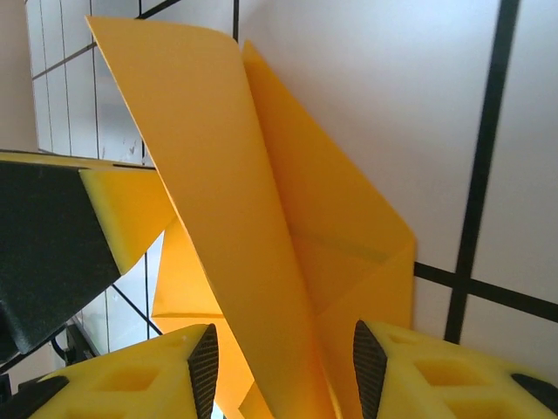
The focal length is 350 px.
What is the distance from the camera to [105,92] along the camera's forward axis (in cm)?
26.7

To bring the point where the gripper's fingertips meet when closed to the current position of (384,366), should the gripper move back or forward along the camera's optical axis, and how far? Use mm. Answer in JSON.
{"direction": "back", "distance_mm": 24}

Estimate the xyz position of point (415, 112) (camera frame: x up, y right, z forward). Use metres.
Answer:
(0.026, 0.036, 0.090)

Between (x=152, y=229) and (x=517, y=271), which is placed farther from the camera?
(x=152, y=229)

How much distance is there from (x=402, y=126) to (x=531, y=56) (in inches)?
1.20

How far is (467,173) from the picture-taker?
8.2cm

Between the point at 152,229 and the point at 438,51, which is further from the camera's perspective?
the point at 152,229

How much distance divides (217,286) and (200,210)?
2.0cm

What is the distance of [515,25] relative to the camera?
72mm

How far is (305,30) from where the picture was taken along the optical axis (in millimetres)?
114

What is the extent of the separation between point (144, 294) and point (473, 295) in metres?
0.223

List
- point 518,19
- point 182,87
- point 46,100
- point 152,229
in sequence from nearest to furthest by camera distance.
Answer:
point 518,19 → point 182,87 → point 152,229 → point 46,100

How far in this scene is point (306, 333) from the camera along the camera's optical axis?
11.9 cm

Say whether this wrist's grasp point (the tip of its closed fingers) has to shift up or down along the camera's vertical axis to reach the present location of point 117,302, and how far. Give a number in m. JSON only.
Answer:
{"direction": "down", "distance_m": 0.044}

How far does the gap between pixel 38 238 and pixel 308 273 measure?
0.085m

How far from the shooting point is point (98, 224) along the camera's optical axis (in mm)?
104

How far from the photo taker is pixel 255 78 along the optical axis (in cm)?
13.4

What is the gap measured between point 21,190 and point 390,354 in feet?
0.333

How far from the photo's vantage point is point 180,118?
9.0 cm

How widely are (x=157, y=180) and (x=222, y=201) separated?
39 millimetres

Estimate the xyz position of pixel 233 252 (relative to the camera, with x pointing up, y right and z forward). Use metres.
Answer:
(-0.011, -0.013, 0.095)

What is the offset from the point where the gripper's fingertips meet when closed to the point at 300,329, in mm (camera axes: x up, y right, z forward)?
(-5, 5, 23)

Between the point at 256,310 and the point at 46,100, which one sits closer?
the point at 256,310

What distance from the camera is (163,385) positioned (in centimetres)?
6.2

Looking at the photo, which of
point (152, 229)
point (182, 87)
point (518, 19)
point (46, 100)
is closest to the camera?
point (518, 19)

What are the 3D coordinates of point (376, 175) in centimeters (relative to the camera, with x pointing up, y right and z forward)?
(1.1, 2.8, 10.0)

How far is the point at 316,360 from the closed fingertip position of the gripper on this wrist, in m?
0.034
